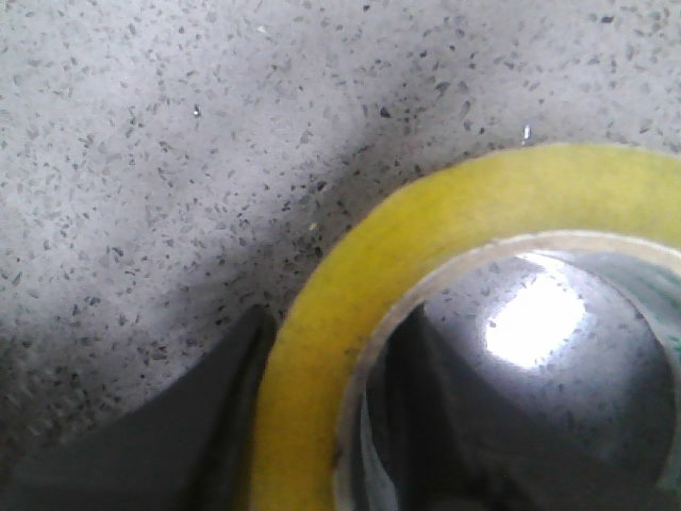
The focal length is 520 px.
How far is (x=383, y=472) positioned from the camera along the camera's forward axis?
0.14 metres

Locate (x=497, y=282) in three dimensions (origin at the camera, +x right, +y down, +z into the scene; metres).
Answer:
(0.040, 0.013, 0.135)

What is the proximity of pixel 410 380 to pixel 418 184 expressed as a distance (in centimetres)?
3.8

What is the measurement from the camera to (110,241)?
0.15 metres

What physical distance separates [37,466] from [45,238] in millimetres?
108

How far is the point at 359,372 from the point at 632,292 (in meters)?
0.07

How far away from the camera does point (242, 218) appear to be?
0.15 metres

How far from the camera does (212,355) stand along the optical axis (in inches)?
3.77

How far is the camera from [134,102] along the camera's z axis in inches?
5.98

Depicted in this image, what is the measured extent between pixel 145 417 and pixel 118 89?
0.11 meters

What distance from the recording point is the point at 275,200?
14.5cm

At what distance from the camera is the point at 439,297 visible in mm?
137

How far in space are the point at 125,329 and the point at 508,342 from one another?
0.344 feet

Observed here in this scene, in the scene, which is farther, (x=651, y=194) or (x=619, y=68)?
(x=619, y=68)

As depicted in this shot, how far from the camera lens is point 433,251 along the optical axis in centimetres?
9.3

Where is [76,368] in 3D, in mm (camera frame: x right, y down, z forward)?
(-75, 39, 150)

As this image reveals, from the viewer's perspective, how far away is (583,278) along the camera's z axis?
133mm

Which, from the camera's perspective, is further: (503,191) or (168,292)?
(168,292)

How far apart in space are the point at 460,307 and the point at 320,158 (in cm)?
5.5

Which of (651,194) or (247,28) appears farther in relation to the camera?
(247,28)

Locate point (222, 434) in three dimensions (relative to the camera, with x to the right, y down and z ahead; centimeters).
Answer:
(-1.7, 2.9, 7.5)
